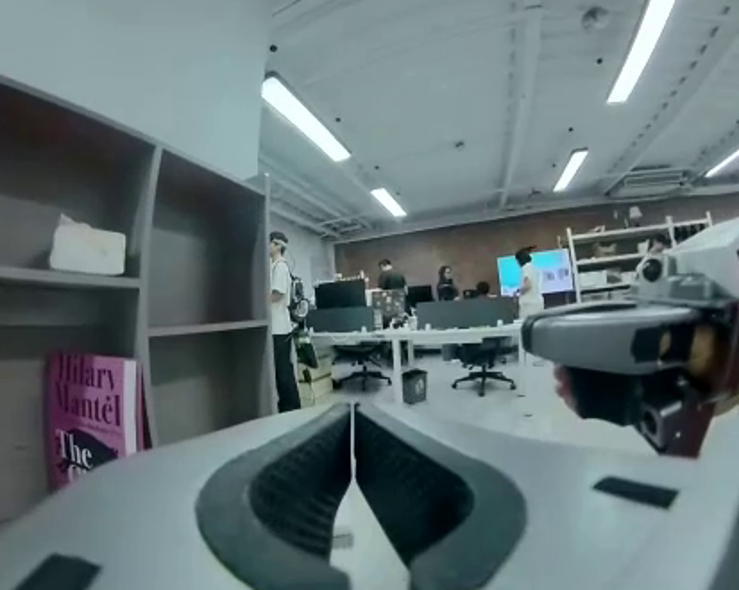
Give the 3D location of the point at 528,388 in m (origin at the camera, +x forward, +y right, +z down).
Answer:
(2.723, 1.750, 1.053)

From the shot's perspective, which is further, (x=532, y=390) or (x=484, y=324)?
(x=532, y=390)

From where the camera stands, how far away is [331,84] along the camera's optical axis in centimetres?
200.4

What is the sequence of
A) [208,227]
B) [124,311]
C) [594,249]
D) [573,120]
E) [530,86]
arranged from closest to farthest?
[124,311] < [208,227] < [530,86] < [573,120] < [594,249]

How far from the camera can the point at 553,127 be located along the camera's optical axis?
2691 millimetres

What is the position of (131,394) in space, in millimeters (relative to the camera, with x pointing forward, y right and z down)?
(247, -281, 128)

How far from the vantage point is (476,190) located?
440.7 centimetres

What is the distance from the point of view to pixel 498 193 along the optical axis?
4.484 meters

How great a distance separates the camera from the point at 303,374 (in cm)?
280.9

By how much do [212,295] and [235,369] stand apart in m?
0.172

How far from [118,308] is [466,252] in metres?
5.397

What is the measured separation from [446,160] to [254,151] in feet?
11.306

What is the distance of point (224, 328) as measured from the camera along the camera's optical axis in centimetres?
41.7

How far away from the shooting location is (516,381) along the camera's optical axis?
9.735 ft

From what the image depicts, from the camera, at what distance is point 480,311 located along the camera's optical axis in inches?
91.01

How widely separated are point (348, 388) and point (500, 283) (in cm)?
334.2

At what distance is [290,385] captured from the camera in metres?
2.348

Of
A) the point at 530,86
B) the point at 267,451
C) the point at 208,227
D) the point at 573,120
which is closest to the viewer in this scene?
the point at 267,451

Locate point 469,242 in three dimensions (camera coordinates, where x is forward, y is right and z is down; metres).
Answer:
(5.111, 1.988, -1.016)

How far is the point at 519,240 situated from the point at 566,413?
372.0 centimetres

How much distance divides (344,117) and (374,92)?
0.453 m

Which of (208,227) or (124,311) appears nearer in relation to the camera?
(124,311)

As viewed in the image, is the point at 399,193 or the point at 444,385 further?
the point at 399,193
